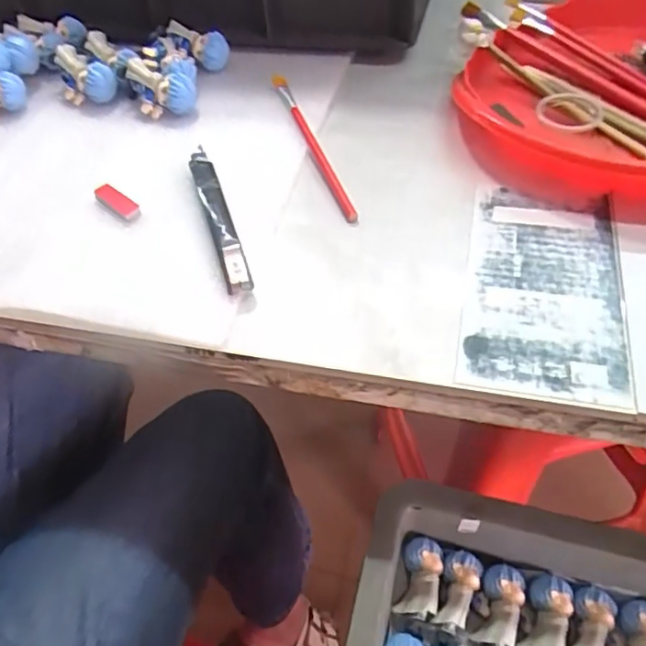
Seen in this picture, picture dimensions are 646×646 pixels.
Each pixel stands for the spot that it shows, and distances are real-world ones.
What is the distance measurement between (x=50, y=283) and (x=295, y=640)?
0.623 meters

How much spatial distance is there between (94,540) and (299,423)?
69.2 centimetres

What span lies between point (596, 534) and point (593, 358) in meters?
0.148

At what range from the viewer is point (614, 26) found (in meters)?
0.508

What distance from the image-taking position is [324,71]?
0.477m

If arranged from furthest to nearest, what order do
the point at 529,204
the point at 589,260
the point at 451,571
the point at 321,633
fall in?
the point at 321,633, the point at 451,571, the point at 529,204, the point at 589,260

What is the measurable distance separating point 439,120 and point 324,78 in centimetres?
11.3

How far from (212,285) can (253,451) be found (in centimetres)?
26.2

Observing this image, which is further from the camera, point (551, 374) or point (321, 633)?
point (321, 633)

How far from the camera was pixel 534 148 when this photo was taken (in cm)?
35.4

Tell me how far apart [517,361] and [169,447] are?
35.9 centimetres

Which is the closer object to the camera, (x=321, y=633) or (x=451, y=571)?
(x=451, y=571)

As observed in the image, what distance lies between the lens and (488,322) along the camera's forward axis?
0.302m

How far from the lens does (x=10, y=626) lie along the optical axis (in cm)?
38.2

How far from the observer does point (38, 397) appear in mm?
504

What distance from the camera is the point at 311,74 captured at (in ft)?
1.536

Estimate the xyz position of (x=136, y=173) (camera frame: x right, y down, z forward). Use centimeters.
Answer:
(-12.6, -10.0, 39.4)

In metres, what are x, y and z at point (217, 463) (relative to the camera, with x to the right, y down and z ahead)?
(-0.097, 0.129, 0.536)

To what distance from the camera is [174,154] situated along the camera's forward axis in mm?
406

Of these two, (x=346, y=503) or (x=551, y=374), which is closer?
(x=551, y=374)

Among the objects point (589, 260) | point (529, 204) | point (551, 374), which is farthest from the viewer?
point (529, 204)

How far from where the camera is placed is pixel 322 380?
29.8cm

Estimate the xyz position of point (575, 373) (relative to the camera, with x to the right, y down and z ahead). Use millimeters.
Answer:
(120, 24, 280)
